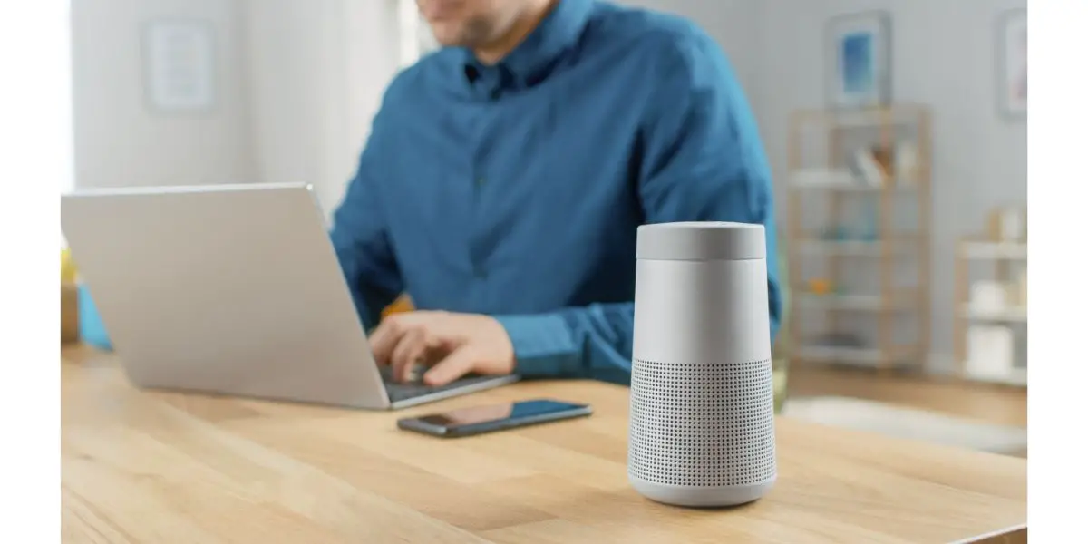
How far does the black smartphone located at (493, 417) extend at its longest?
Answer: about 0.15 meters
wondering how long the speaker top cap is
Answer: about 0.08 meters
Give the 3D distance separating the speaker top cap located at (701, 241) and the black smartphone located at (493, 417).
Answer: about 0.32 meters
